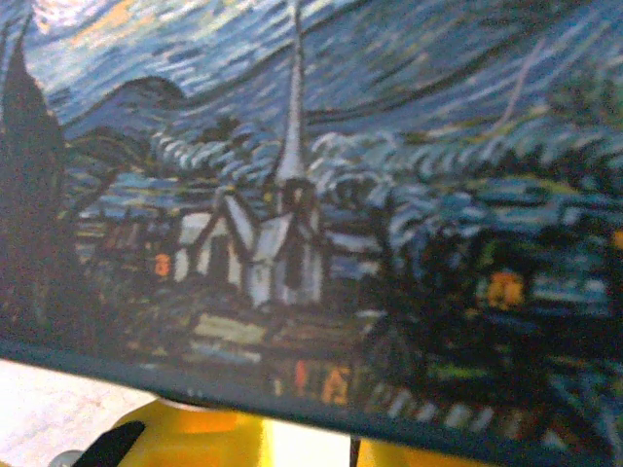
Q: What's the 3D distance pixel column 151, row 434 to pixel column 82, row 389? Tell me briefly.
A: About 17.8 centimeters.
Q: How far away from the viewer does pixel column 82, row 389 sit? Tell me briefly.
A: About 20.1 centimeters from the camera.
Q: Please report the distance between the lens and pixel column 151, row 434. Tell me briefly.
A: 5.9 centimeters, roughly.
